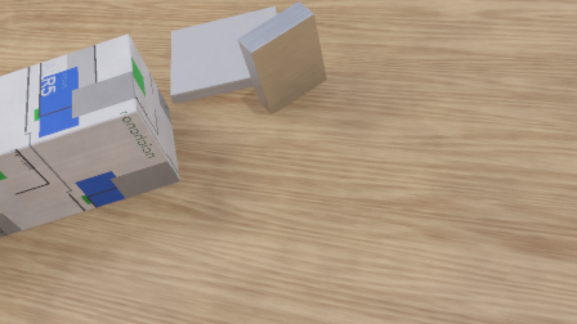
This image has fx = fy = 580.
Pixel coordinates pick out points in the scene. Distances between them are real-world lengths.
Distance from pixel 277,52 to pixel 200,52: 111 mm
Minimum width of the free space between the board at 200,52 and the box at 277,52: 5 mm
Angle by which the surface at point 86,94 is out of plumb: 90°
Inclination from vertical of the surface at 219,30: 90°
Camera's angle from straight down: 37°
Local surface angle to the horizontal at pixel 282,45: 90°
